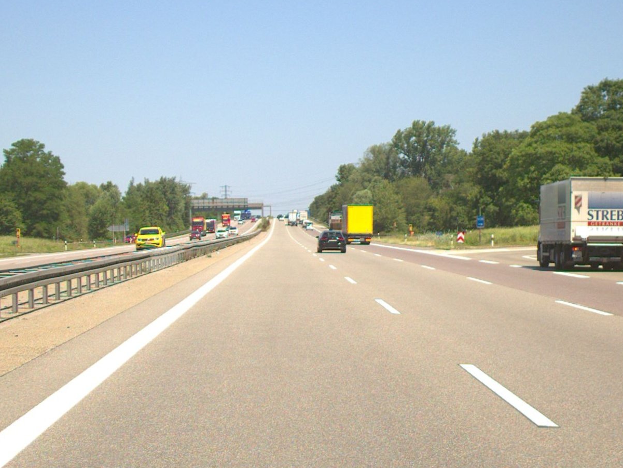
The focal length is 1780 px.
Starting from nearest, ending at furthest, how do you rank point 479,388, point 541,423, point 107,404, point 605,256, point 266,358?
point 541,423, point 107,404, point 479,388, point 266,358, point 605,256

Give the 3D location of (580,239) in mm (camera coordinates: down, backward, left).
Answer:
(206, -65651, -9937)

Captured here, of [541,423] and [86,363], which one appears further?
[86,363]

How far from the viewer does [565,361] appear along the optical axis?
20427 mm

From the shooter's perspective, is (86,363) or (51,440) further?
(86,363)

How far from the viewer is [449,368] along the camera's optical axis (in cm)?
1919

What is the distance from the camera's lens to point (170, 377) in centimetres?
1787

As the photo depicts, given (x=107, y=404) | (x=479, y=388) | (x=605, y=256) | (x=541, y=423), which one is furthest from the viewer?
(x=605, y=256)

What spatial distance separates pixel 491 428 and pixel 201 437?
2300 millimetres

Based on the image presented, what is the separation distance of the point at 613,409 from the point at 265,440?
3623 millimetres

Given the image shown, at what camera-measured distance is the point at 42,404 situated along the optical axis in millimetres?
15170

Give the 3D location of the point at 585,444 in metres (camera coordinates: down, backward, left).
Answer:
(1.49, -12.65, -1.95)

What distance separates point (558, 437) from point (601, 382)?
504 cm

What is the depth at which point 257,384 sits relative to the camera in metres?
17.2

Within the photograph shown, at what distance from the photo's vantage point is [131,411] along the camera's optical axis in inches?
577

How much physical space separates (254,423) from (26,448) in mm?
2044

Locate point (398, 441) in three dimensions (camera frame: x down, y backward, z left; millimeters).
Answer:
(1478, -12752, -623)

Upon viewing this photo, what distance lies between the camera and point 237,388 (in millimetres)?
16721

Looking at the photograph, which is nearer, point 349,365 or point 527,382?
point 527,382

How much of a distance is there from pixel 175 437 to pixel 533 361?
8320mm

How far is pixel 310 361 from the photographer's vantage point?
20.0 m

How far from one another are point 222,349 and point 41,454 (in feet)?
33.1

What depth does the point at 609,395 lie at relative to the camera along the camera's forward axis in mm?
16401
